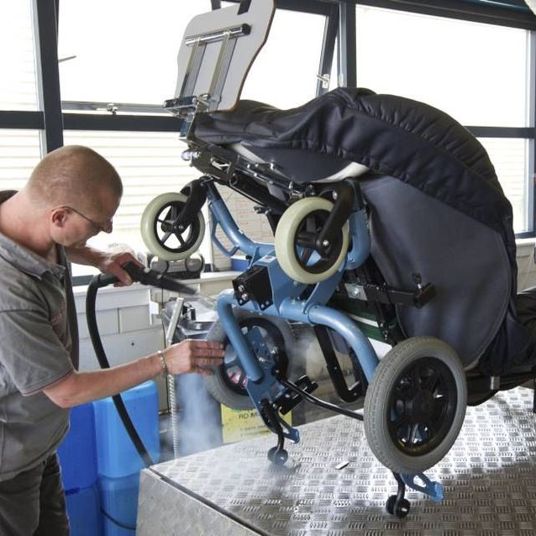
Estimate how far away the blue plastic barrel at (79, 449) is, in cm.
312.5
